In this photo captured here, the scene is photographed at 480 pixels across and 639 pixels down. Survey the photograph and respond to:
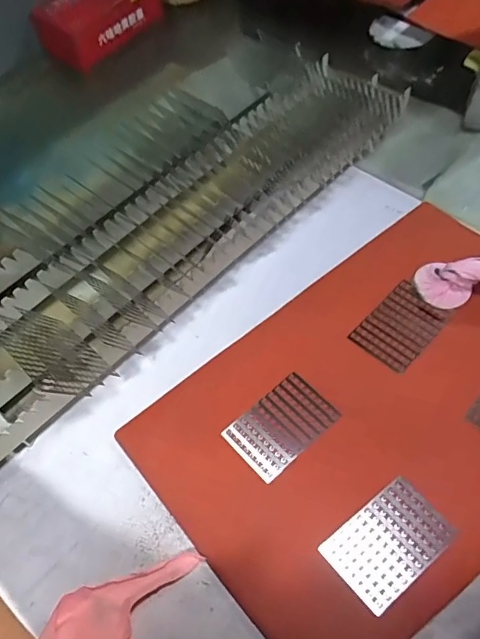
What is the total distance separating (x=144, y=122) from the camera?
70.3 centimetres

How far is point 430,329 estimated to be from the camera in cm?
43.6

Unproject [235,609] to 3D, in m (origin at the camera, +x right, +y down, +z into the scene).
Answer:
(-0.004, 0.211, 0.324)

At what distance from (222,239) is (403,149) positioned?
263 millimetres

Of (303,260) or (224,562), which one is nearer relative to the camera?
(224,562)

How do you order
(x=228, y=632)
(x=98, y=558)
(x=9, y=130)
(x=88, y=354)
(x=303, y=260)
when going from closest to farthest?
(x=228, y=632) → (x=98, y=558) → (x=88, y=354) → (x=303, y=260) → (x=9, y=130)

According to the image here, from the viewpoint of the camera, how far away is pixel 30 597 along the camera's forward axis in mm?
334

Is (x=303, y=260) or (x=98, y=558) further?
(x=303, y=260)

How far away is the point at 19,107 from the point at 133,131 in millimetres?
166

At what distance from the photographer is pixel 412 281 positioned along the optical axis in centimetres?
46.5

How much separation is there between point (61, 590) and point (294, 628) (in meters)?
0.177

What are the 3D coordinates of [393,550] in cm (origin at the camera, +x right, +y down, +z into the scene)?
(11.0, 16.9, 33.4)

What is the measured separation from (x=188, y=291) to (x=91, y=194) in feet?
1.038

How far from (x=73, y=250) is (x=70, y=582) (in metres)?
0.308

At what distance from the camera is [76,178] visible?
0.672 meters

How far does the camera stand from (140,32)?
2.524 ft

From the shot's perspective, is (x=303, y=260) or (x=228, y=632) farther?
(x=303, y=260)

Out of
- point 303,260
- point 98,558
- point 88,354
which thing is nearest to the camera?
point 98,558

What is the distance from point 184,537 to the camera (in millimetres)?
356

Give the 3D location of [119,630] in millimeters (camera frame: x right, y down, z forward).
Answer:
(-87, 224, 316)

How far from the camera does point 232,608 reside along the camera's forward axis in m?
0.325

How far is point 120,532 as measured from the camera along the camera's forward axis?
36.1 centimetres

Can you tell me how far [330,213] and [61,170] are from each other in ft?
1.211
